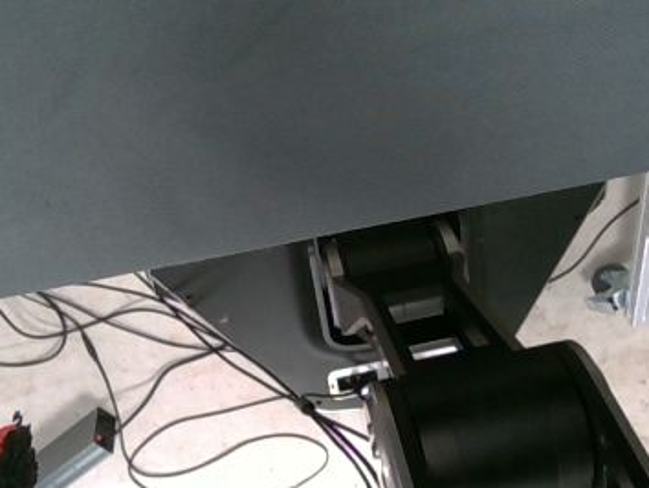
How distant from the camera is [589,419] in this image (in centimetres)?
51.7

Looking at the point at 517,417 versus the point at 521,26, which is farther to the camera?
the point at 517,417

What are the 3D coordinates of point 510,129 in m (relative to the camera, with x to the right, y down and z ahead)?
(0.063, -0.038, 0.246)

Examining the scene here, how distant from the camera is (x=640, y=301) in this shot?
1.35m

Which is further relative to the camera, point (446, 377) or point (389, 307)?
point (389, 307)

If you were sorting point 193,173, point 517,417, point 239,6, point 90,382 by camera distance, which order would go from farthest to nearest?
1. point 90,382
2. point 517,417
3. point 193,173
4. point 239,6

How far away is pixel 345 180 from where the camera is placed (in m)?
0.24

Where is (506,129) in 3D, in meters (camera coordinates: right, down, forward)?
(0.062, -0.038, 0.245)

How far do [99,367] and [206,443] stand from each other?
31.1 cm

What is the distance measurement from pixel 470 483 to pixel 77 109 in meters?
0.40

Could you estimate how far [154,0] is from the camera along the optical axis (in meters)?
0.21

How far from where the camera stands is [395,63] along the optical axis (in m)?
0.23

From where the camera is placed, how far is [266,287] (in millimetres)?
954

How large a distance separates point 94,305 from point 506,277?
750 mm

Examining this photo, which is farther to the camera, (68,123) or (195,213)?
(195,213)

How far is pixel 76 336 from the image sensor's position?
1.34m

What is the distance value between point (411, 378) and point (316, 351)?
0.47 meters

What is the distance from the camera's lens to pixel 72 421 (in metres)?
1.45

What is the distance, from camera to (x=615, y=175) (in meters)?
0.26

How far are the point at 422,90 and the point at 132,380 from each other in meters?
1.30

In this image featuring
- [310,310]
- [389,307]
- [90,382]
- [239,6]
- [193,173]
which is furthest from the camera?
[90,382]

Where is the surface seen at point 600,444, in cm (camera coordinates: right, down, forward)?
(19.8, 14.4, 50.5)

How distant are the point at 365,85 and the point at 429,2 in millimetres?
31
